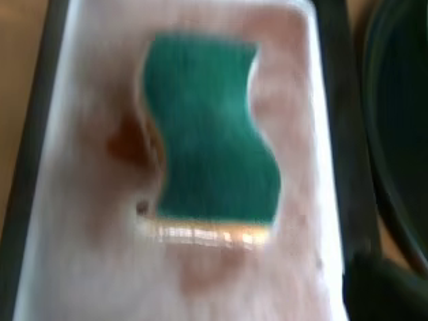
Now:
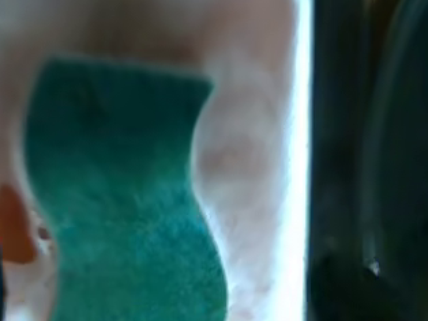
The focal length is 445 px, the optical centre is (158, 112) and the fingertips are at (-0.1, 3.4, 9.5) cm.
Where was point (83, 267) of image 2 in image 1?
[185, 152]
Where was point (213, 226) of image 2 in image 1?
[266, 141]
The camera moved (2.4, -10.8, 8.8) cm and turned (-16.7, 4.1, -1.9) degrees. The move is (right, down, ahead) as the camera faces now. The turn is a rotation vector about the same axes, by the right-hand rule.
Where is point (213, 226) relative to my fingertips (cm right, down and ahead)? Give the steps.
Same point in image 1: (266, 141)
Lens distortion: small
Without the rotation = (266, 141) rotated by (16.7, -4.1, 1.9) degrees = (236, 13)
Disparity in y = 13 − 226 = -213 px
Pixels from centre = 13 − 112 = -99 px
Depth = (focal length × move down − pixels from centre × move ahead) / disparity = (445 × (-10.8) − (-99) × 8.8) / (-213) = (-4806 − (-871.2)) / (-213) = -3934.8 / (-213) = 18.5 cm
Right of the camera = (x − centre x) × depth / focal length = (213 − 158) × 18.5 / 445 = 2.3 cm
Down from the camera = (y − centre y) × depth / focal length = (226 − 112) × 18.5 / 445 = 4.7 cm
Offset = (right, down, depth) − fingertips = (2.3, 4.7, 18.5) − (-0.1, 3.4, 9.5) = (2.4, 1.3, 9.0) cm
Between the fingers? no
